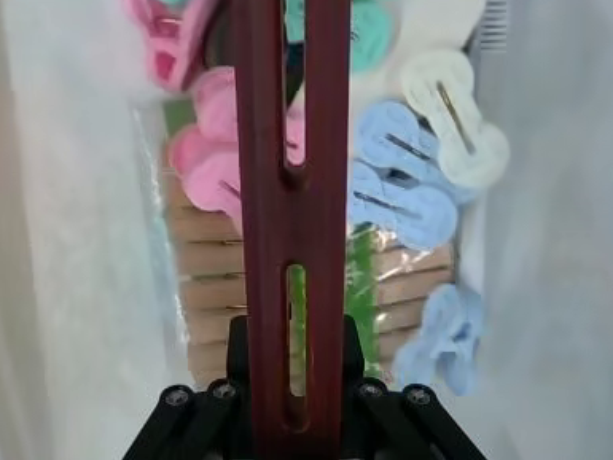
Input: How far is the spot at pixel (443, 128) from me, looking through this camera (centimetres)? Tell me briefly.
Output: Roughly 24.2 cm.
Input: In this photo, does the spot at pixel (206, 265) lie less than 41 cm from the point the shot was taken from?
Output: Yes.
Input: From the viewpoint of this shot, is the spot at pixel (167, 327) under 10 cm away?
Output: No.
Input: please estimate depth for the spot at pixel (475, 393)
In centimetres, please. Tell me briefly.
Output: 32.2 cm.
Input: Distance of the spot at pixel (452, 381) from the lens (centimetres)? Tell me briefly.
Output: Depth: 30.3 cm.
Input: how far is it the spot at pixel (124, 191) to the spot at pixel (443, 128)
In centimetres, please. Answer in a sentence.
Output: It comes to 14.9 cm.
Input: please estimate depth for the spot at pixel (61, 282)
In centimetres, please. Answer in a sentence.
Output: The camera is 32.1 cm from the spot at pixel (61, 282).
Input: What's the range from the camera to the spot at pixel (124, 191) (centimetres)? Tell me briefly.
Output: Roughly 29.5 cm from the viewpoint.
